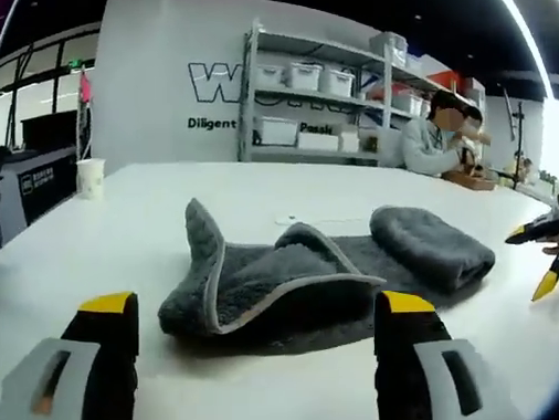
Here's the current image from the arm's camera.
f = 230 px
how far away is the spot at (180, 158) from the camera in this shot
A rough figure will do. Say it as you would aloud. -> Two hundred thirty-three centimetres
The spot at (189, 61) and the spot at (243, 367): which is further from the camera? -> The spot at (189, 61)
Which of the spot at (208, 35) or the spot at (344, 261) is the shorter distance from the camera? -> The spot at (344, 261)
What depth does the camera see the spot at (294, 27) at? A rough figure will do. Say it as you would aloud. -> Two hundred nineteen centimetres
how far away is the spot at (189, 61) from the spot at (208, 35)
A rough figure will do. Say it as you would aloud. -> Thirty-eight centimetres
